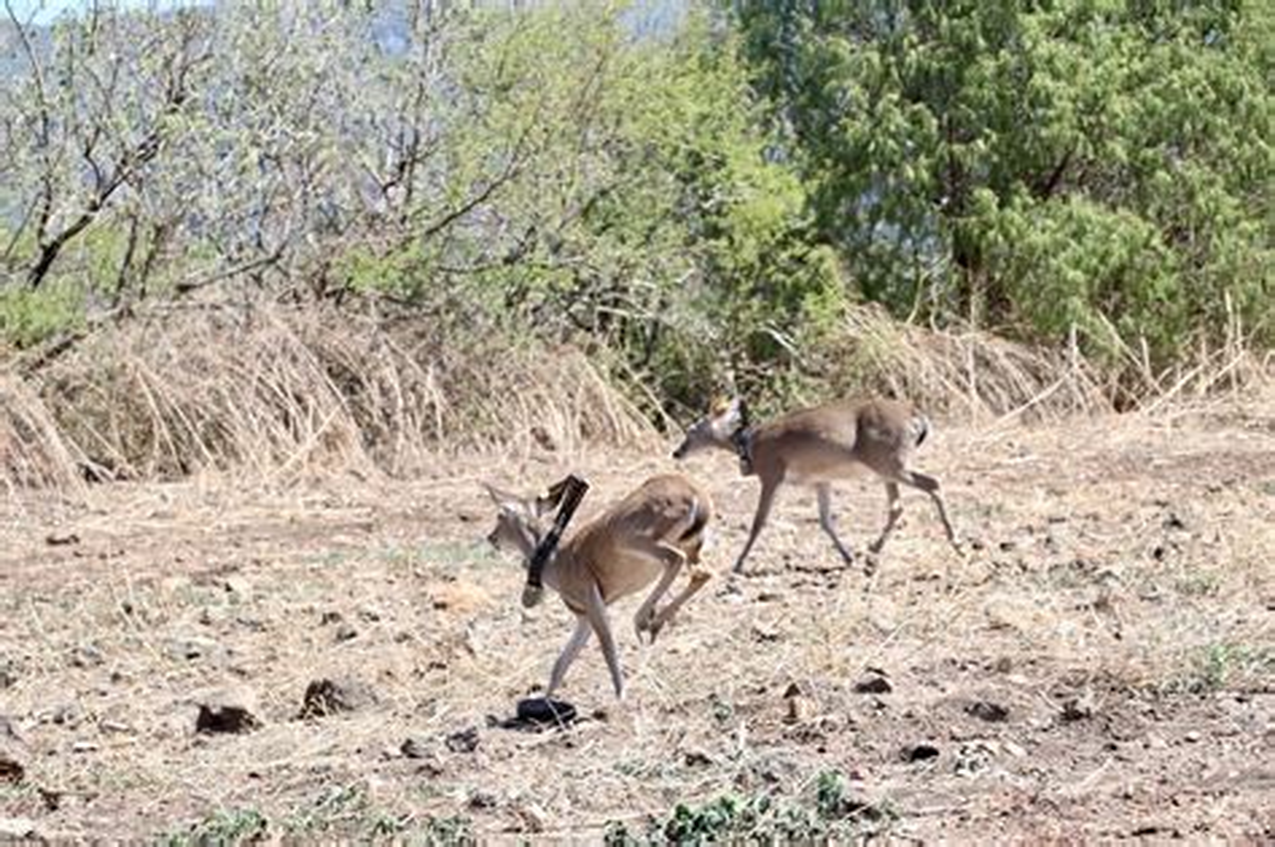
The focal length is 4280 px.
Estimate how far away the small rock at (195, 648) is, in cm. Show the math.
Edges: (167, 648), (222, 648)
True size ~ 26.4 cm
Apparent size = 222 - 167 = 55 px
Distance = focal length * true size / apparent size = 4280 * 26.4 / 55 = 2054.4 cm
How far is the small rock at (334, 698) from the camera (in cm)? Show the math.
Edges: (299, 710), (377, 696)
True size ~ 31.3 cm
Apparent size = sqrt((377 - 299)**2 + (710 - 696)**2) = 79 px
Distance = focal length * true size / apparent size = 4280 * 31.3 / 79 = 1695.7 cm
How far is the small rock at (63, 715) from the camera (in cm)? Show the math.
Edges: (40, 716), (80, 714)
True size ~ 17.0 cm
Apparent size = sqrt((80 - 40)**2 + (716 - 714)**2) = 40 px
Distance = focal length * true size / apparent size = 4280 * 17.0 / 40 = 1819.0 cm
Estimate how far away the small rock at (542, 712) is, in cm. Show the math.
Edges: (515, 709), (577, 713)
True size ~ 23.3 cm
Apparent size = sqrt((577 - 515)**2 + (713 - 709)**2) = 62 px
Distance = focal length * true size / apparent size = 4280 * 23.3 / 62 = 1608.5 cm
